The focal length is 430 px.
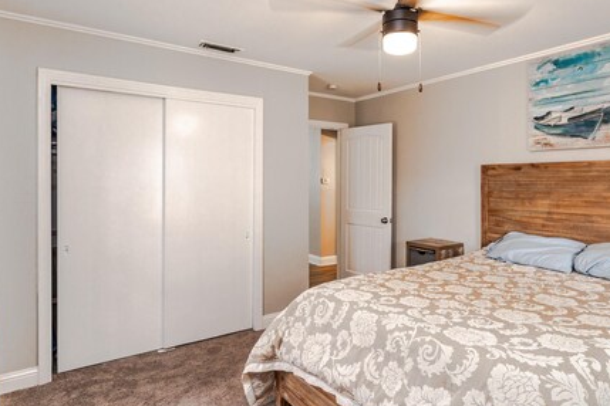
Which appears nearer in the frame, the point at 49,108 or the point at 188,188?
the point at 49,108

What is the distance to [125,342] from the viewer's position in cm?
345

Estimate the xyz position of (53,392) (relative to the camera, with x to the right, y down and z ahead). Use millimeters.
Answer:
(-1636, 1241, 2934)

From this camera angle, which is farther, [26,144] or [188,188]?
[188,188]

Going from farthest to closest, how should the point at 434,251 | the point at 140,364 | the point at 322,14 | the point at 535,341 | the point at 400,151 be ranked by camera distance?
the point at 400,151 > the point at 434,251 > the point at 140,364 > the point at 322,14 > the point at 535,341

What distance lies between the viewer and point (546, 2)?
246 cm

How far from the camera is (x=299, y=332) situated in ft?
7.69

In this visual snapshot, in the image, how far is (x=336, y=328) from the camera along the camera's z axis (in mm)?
2150

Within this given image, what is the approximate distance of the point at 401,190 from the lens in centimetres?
483

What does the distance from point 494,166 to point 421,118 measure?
108cm

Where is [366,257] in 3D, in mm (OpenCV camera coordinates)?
(744, 655, 5104)

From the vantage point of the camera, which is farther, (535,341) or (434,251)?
(434,251)

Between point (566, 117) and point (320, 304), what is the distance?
8.21 ft

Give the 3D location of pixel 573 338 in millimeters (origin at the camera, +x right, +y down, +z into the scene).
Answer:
(1087, 548, 1666)

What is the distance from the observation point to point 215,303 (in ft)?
12.5

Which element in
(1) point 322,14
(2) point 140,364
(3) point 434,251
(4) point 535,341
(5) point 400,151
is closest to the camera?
(4) point 535,341

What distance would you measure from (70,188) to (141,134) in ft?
2.10

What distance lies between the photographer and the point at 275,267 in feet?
13.4

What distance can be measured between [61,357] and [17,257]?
31.3 inches

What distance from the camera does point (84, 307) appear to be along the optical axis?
328cm

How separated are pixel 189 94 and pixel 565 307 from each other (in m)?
3.05

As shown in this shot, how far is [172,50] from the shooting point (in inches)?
138

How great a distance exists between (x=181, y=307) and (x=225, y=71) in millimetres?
2037
